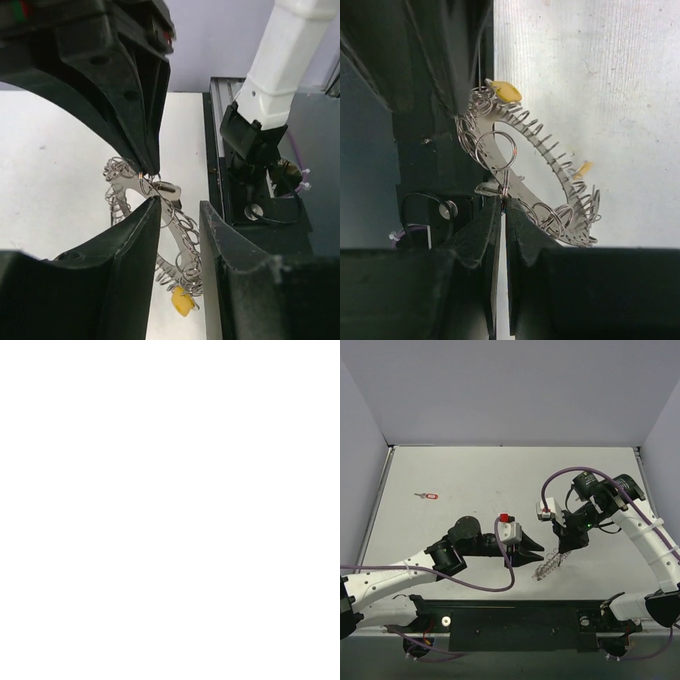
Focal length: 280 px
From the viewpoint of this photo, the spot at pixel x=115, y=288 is 65 mm away.
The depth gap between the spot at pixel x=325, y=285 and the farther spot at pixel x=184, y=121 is 566 mm.
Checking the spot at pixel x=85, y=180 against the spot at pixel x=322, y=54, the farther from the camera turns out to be the spot at pixel x=322, y=54.
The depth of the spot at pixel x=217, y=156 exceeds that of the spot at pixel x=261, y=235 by 104 mm.
